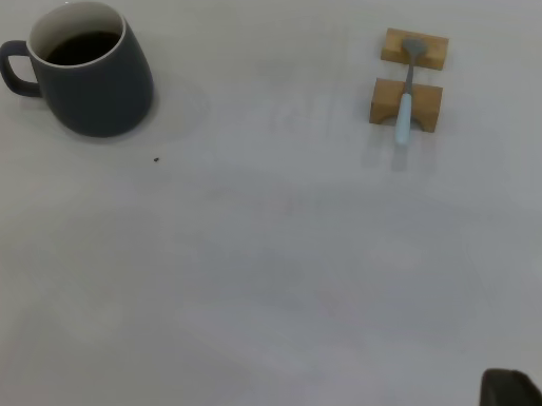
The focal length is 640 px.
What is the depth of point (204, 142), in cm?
58.0
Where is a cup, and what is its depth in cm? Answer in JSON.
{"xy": [99, 96], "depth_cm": 54.1}
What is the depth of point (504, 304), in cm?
50.4
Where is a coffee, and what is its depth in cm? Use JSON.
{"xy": [82, 49], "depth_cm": 57.4}
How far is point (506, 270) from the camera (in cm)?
51.8
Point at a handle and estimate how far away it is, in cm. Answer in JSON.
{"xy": [406, 101], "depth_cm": 55.4}
